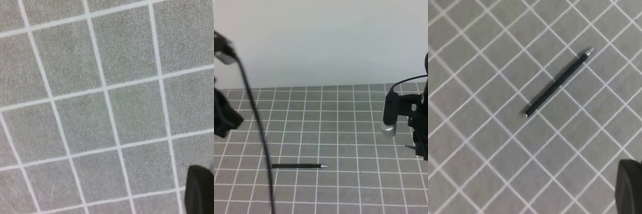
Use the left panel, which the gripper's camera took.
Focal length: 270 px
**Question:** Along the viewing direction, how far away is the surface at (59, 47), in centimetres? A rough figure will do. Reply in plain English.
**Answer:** The distance from the camera to the surface at (59, 47) is 18 centimetres.

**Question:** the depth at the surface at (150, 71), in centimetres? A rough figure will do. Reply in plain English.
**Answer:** The depth of the surface at (150, 71) is 18 centimetres.

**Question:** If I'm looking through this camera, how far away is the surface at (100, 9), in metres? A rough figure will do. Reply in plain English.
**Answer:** Measured from the camera, the surface at (100, 9) is 0.17 metres away.

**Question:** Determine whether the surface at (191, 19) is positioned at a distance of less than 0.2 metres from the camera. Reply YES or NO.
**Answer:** YES.

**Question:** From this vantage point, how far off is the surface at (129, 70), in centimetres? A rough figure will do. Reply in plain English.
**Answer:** From where the picture was taken, the surface at (129, 70) is about 18 centimetres away.

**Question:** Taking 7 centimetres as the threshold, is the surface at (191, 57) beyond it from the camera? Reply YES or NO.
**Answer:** YES.

